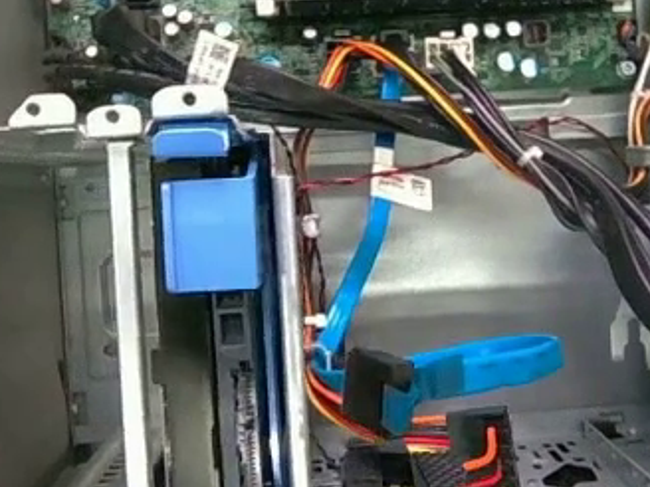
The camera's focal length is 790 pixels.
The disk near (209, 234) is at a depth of eighteen centimetres.
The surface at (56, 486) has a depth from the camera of thirty centimetres.
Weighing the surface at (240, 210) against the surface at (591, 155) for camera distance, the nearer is the surface at (240, 210).
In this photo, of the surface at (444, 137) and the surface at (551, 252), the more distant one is the surface at (551, 252).
